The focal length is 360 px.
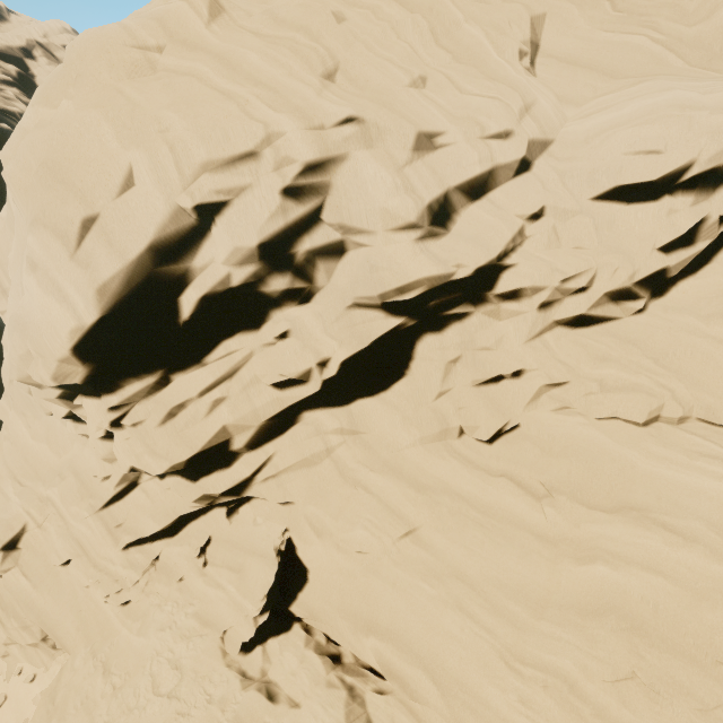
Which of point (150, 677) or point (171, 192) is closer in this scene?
point (171, 192)

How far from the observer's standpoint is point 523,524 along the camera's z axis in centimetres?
1076

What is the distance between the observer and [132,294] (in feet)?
29.6

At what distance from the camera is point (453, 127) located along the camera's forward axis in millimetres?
9531

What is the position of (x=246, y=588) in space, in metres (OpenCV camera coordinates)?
(-3.72, 7.34, 11.72)

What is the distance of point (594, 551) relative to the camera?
940cm

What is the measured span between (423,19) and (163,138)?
838 cm

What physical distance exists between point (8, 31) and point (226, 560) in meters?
92.8

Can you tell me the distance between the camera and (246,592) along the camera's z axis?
38.2ft

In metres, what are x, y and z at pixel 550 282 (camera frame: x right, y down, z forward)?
(5.23, -2.17, 9.99)

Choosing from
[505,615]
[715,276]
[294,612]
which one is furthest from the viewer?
[294,612]

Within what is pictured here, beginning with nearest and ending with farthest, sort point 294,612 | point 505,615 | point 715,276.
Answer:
point 505,615 → point 715,276 → point 294,612

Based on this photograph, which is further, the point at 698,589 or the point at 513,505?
the point at 513,505

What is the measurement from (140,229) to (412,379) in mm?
8304

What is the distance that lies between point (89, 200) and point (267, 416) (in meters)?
7.07

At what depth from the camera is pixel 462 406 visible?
11.5 meters

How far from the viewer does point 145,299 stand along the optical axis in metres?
9.27

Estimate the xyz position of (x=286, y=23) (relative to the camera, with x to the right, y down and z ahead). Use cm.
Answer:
(-200, -901, 962)

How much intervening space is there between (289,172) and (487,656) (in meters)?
12.9

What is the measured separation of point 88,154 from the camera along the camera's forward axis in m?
8.33

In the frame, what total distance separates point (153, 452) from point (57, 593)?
10.1 m

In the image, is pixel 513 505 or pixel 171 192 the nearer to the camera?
pixel 171 192

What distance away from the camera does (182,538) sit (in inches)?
544
